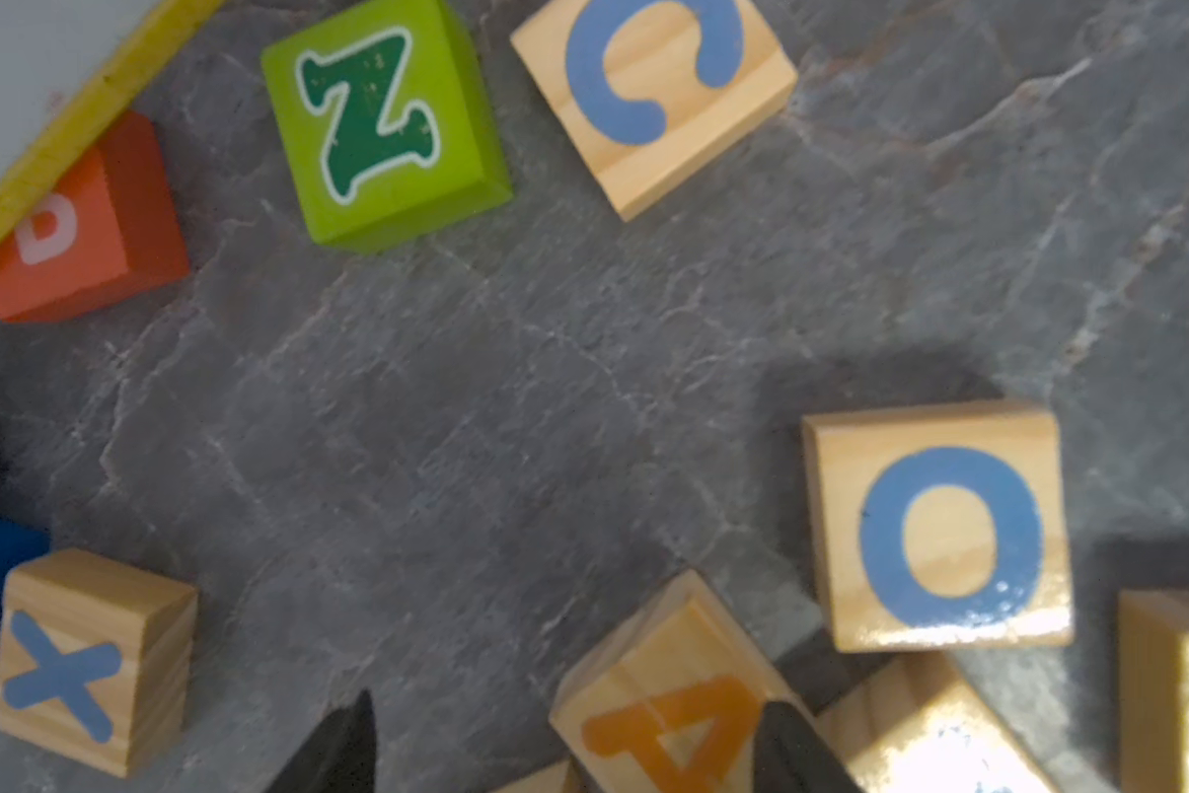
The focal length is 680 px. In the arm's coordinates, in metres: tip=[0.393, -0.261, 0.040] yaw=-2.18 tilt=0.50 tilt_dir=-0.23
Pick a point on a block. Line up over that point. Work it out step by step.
Block: at (672, 762)
Spot straight below the gripper: (552, 715)
Gap right in the picture ~ 0.018 m
Gap up in the picture ~ -0.005 m
Picture right, in the arm's axes = (cos(yaw), sin(yaw)) = (cos(-2.18), sin(-2.18)) = (-0.572, -0.820)
Picture up, in the arm's axes = (-sin(yaw), cos(yaw)) = (0.820, -0.572)
Move = gap right * picture right + gap up * picture up = 0.018 * (-0.572, -0.820) + (-0.005) * (0.820, -0.572) = (-0.014, -0.012) m
Goal = tip + move = (0.393, -0.261) + (-0.014, -0.012) = (0.379, -0.273) m
Length of the move = sqrt((-0.014)**2 + (-0.012)**2) = 0.018 m
Already lined up (within 0.02 m)? 0.018 < 0.02, so yes
